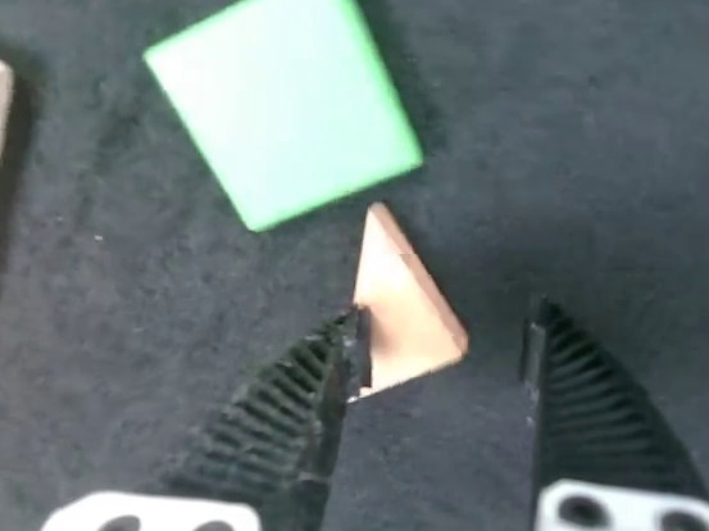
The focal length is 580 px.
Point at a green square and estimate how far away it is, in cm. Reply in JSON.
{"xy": [277, 84], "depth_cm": 9.8}
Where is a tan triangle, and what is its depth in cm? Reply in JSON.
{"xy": [417, 334], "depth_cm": 12.3}
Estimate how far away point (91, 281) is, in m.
0.125
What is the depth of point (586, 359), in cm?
10.7
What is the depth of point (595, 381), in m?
0.102
